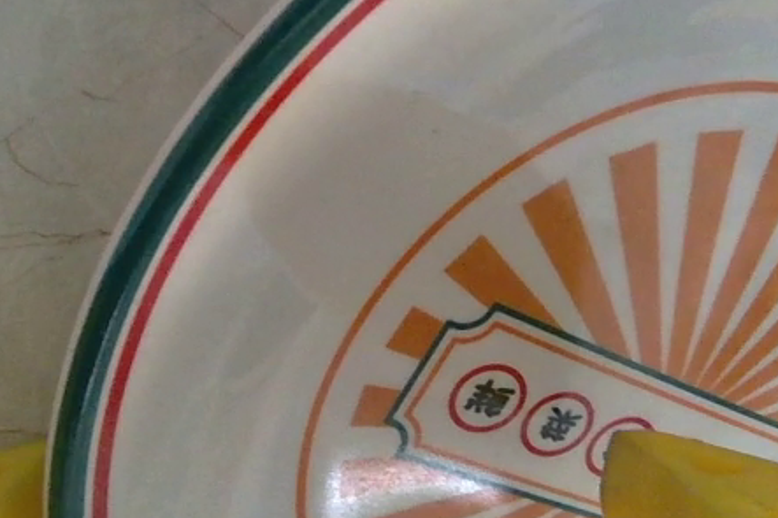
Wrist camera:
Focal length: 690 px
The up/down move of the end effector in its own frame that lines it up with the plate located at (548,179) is 1.5 in up.
